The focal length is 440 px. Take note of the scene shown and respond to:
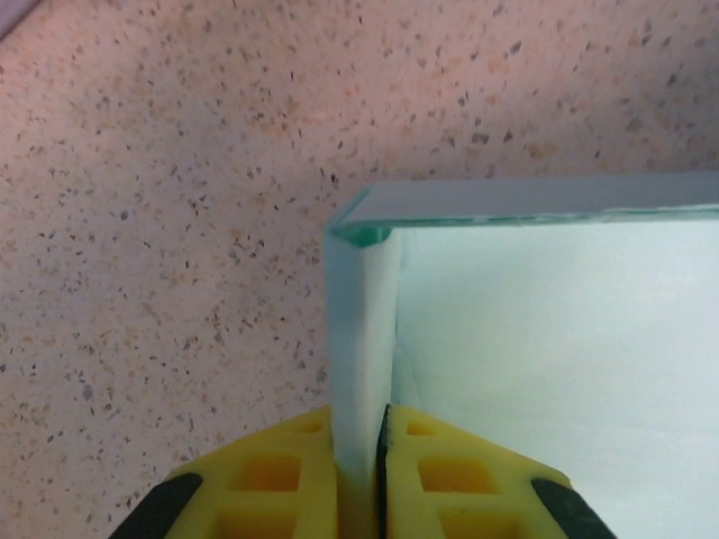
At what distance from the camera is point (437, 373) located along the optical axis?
114mm

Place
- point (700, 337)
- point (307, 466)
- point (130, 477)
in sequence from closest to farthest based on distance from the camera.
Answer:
point (307, 466) < point (700, 337) < point (130, 477)

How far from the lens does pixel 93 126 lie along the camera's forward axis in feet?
0.52

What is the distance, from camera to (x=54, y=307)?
0.16 meters

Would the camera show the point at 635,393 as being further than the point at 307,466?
Yes

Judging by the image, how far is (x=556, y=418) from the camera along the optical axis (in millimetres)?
109

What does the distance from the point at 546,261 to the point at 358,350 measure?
0.209 feet

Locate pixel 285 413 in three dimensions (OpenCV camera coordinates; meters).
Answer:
(-0.022, 0.044, 0.133)

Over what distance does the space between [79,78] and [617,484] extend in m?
0.22

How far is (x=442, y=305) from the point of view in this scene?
11.2cm

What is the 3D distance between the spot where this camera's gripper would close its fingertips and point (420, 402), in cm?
2.6

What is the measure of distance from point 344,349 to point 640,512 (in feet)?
0.32

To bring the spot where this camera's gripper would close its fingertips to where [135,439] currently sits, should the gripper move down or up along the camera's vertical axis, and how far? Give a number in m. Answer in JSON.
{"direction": "down", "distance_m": 0.023}

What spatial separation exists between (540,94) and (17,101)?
19.0 centimetres

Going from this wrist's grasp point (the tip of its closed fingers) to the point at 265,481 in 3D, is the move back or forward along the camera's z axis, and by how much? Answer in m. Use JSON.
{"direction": "back", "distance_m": 0.022}

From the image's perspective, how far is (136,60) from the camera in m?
0.16

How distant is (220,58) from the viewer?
0.486ft

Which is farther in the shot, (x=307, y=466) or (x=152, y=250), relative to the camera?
(x=152, y=250)

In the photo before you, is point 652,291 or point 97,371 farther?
point 97,371

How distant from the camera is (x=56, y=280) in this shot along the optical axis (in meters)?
0.16

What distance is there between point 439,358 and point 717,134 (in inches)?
3.62

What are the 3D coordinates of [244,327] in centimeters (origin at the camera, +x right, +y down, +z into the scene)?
(-3.6, 1.8, 13.8)

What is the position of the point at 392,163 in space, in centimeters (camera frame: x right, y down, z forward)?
(1.0, -3.2, 13.1)

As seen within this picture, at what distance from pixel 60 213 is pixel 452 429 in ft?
0.52

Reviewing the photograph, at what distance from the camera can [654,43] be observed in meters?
0.12

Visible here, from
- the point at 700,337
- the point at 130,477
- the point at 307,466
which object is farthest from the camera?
the point at 130,477

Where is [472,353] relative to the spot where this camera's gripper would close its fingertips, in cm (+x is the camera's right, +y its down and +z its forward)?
(2.8, -1.3, 1.9)
